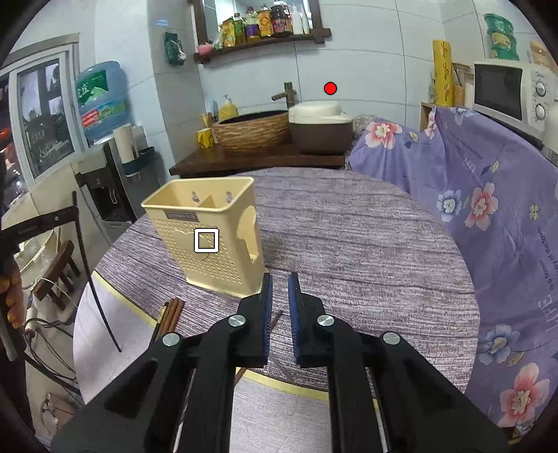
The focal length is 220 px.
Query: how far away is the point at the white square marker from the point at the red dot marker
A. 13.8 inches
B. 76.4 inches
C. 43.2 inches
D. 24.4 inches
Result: C
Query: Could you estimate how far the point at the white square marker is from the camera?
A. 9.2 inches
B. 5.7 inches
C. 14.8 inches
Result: A
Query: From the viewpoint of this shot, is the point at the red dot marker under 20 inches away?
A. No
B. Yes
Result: A
